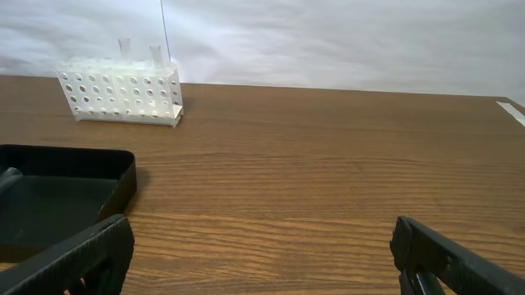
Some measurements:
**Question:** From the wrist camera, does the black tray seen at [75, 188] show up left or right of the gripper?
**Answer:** Left.

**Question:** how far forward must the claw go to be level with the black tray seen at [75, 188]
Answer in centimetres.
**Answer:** 16.0cm.

